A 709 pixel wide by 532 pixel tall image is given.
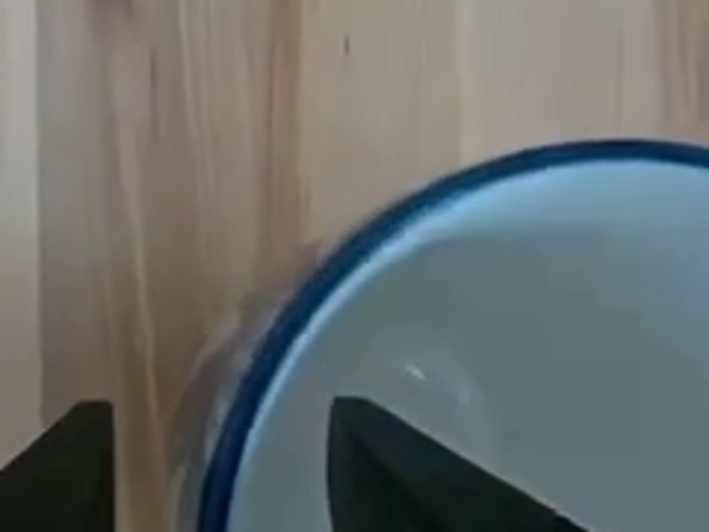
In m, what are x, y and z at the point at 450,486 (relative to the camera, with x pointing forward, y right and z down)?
(0.086, 0.008, 0.019)

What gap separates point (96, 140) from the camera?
188 mm

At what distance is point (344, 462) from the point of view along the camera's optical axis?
100mm

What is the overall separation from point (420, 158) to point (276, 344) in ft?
0.41

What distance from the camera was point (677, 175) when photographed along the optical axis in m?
0.10

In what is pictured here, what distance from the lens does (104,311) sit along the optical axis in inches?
7.33

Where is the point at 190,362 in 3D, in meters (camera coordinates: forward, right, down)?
(0.190, -0.033, 0.019)

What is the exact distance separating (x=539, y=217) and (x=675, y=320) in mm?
27

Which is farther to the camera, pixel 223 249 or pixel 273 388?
pixel 223 249

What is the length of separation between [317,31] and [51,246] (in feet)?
0.23

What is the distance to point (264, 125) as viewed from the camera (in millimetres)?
198

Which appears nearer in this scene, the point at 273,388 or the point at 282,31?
the point at 273,388

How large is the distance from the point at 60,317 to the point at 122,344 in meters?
0.01

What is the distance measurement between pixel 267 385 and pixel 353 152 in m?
0.12

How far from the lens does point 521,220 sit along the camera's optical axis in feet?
0.36

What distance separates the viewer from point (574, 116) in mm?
217

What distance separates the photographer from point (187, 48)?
0.640ft

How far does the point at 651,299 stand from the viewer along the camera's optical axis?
12.4cm

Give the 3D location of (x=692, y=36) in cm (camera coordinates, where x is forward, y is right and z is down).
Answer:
(22.6, 7.0, -4.9)

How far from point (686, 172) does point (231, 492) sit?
0.05 metres
